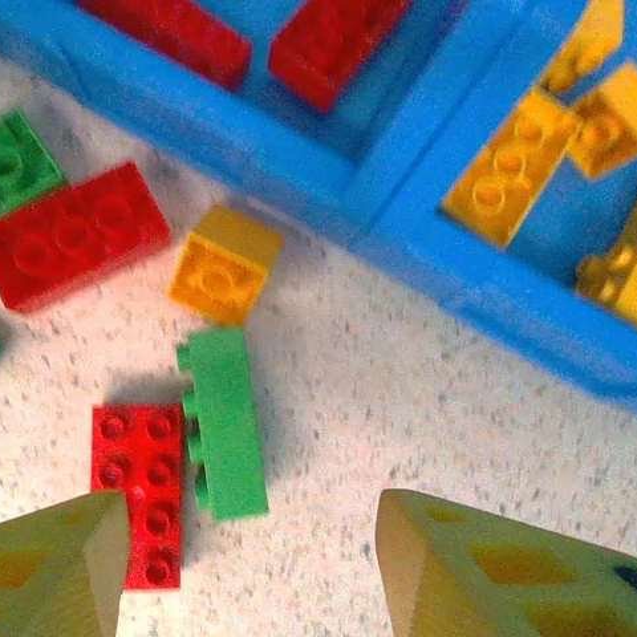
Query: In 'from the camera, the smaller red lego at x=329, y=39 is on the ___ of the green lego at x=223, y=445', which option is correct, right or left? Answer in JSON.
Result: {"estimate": "right"}
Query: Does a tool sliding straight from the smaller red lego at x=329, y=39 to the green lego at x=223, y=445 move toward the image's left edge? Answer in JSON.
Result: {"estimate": "yes"}
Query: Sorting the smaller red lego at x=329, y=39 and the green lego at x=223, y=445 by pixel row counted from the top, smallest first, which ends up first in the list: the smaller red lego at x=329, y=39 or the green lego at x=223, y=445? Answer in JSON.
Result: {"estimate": "the smaller red lego"}
